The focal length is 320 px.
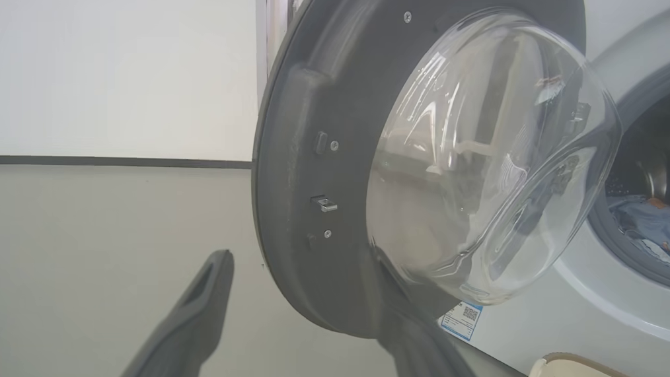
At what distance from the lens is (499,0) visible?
0.286 metres

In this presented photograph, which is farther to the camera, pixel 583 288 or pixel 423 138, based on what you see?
pixel 583 288

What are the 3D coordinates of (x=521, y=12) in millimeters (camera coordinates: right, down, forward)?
(163, -153, 302)

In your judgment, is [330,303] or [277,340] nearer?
[330,303]

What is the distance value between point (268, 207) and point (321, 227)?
46mm

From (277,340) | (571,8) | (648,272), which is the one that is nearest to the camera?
(571,8)

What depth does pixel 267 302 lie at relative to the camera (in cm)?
77.5

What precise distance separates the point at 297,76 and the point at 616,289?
24.89 inches

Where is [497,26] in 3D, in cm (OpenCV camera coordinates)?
(13.0, -13.0, 27.8)

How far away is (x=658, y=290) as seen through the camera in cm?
50.3

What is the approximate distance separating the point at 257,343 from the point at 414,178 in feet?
1.830

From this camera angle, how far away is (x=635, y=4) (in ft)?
1.442

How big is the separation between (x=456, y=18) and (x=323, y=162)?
0.501 feet

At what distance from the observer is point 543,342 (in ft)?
2.001

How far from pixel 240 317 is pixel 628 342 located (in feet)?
2.412

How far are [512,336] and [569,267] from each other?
0.614ft

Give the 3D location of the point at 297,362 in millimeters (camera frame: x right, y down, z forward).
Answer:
(-76, 361, 626)

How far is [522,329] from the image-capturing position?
63.0 centimetres

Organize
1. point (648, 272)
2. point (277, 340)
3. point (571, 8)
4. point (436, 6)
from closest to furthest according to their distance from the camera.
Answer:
point (436, 6) → point (571, 8) → point (648, 272) → point (277, 340)

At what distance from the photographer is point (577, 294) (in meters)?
0.556

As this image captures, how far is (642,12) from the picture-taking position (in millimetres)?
440

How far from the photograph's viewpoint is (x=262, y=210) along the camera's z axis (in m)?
0.236
